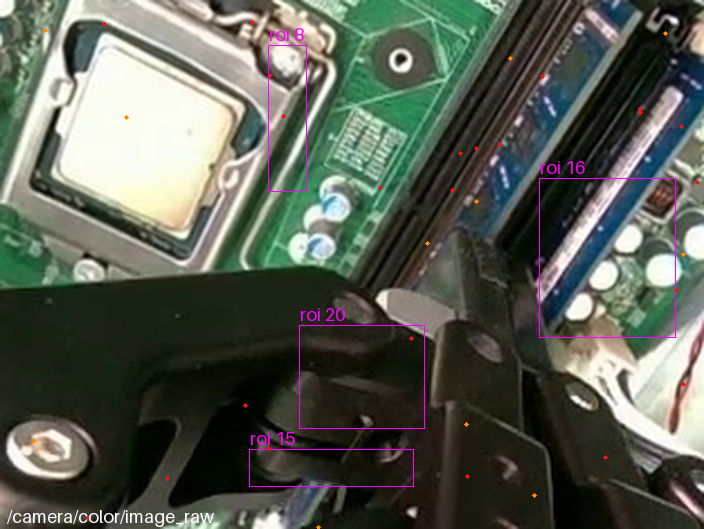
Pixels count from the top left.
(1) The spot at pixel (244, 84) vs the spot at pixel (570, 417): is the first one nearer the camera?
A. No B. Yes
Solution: A
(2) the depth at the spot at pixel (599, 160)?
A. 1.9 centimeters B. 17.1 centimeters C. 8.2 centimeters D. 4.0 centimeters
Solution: B
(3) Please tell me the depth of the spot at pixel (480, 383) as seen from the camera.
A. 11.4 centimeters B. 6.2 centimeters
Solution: A
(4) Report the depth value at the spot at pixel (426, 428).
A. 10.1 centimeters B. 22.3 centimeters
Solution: A
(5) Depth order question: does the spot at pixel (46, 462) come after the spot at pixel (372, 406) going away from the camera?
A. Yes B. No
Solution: B
